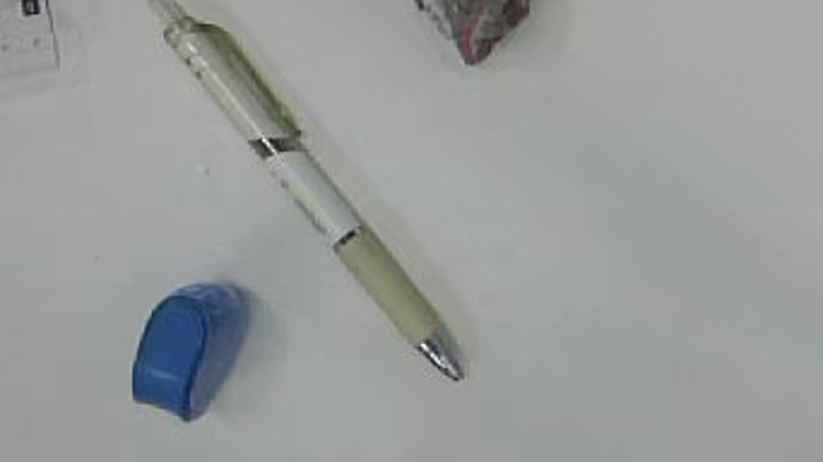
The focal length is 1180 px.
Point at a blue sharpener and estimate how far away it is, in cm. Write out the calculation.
Location: (193, 333)
Edges: (164, 407), (214, 284)
Size in pixels = √((214 − 164)² + (407 − 284)²) = 133 px
Actual size ≈ 3.8 cm
Distance = focal length × actual size ÷ size in pixels = 1180 × 3.8 ÷ 133 = 33.7 cm
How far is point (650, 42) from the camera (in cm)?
35.5
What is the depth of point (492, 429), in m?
0.362
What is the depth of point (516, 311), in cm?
36.0
